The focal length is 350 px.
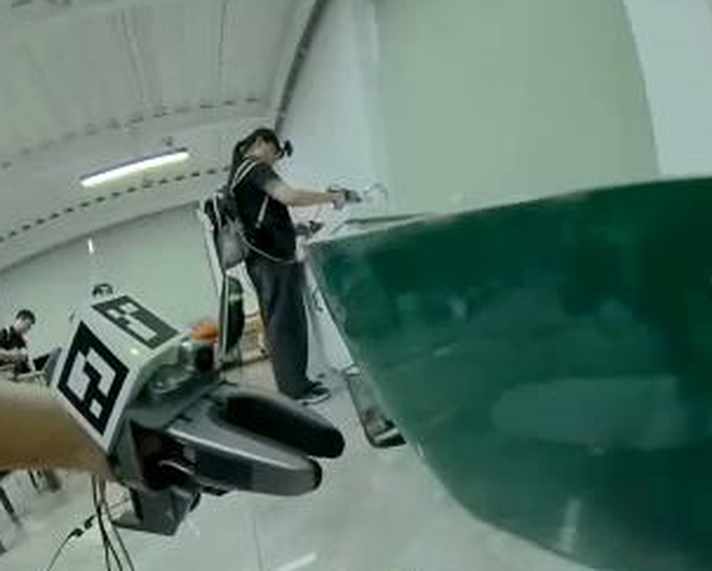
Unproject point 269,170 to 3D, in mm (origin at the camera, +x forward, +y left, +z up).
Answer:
(1963, 450, 584)

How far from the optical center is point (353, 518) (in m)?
0.721

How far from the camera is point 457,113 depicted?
1548 mm

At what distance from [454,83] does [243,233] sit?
46.36 inches

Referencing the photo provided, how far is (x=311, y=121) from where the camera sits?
10.189 feet

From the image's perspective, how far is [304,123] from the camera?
3317 mm

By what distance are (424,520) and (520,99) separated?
4.516 ft

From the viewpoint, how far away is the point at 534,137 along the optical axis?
3.797ft

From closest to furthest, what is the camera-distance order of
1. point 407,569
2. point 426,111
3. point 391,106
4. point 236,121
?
1. point 407,569
2. point 426,111
3. point 391,106
4. point 236,121

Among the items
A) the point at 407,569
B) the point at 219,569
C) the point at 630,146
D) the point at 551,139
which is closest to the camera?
the point at 407,569

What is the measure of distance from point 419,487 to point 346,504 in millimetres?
192

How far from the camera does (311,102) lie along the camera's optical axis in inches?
120.71

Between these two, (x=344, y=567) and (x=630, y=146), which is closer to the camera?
(x=344, y=567)

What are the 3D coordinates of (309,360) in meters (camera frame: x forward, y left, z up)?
(2.008, 0.265, -0.398)

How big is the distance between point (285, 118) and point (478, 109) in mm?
2979

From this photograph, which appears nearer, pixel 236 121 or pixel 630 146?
pixel 630 146

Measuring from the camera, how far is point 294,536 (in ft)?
2.370

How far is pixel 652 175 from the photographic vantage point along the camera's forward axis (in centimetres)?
76.7

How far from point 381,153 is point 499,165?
3.096 ft

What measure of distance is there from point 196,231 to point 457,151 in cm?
473.5

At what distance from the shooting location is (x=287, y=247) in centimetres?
197.4

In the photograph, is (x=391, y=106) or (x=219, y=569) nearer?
(x=219, y=569)

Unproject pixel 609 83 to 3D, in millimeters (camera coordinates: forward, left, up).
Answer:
(858, -655, 651)
